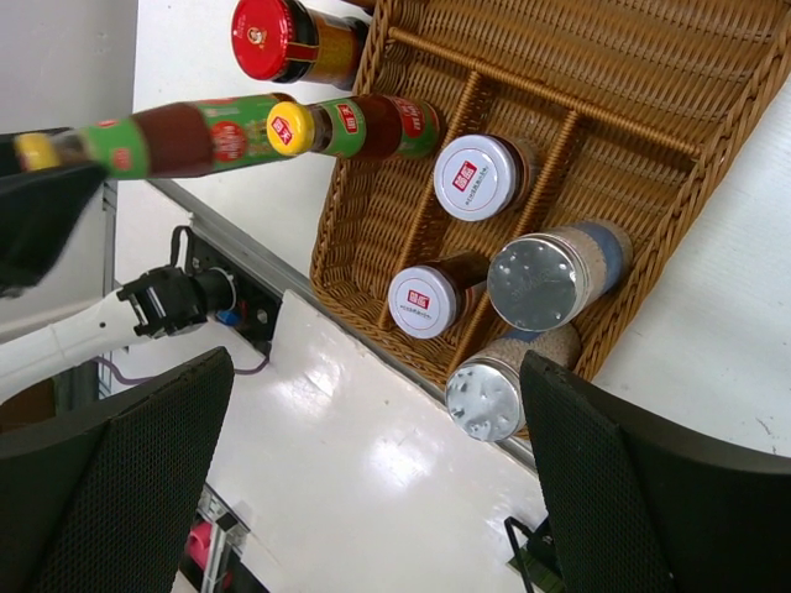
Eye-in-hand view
Jaw opening for the outer jar seen at x=485, y=173, in centimeters? Leave out the unit.
7.8
How far from the camera would you say the brown wicker tray is, in centimeters? Leave out the unit.
36.0
Need depth of the outer jar seen at x=485, y=173 from the camera. I need it in centimeters. Leave out the unit.
34.2
